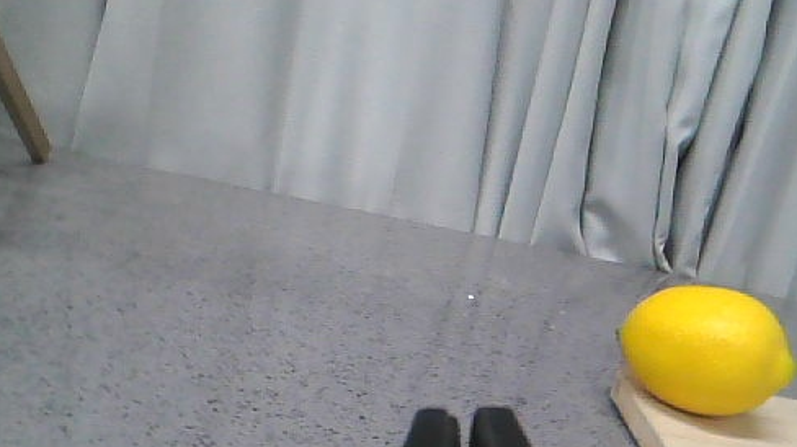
Measuring sideways from the lemon near (703, 346), which edge of the frame, right or left, could a ruler reach in the shortest distance?
=> right
Pushing the lemon near (703, 346) rightward: does that bring it nearer the image centre?
=> no
